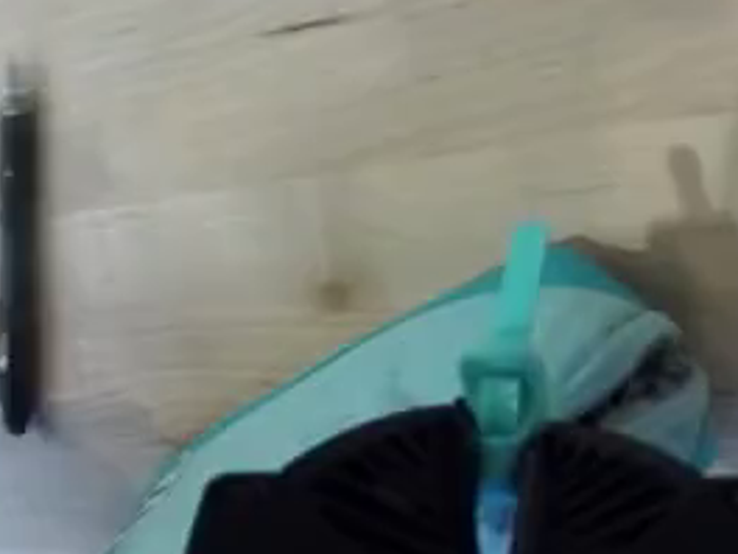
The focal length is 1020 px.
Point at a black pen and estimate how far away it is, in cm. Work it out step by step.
Position in the image: (15, 253)
Edges: (16, 62), (16, 435)
Span in the image = 435 - 62 = 373 px
Real span ≈ 14.4 cm
Depth = focal length * real span / span in the image = 1020 * 14.4 / 373 = 39.4 cm
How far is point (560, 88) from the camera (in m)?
0.288
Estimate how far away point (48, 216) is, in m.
0.382
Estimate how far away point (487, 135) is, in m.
0.301
